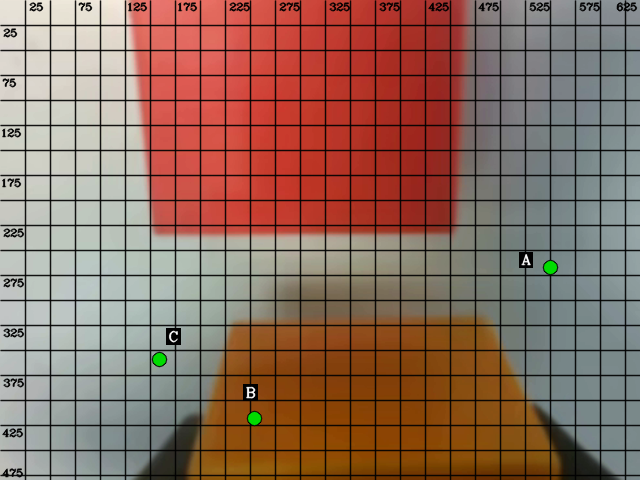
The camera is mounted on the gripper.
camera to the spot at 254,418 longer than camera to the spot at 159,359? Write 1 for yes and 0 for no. 0
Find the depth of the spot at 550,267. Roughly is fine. around 15 centimeters
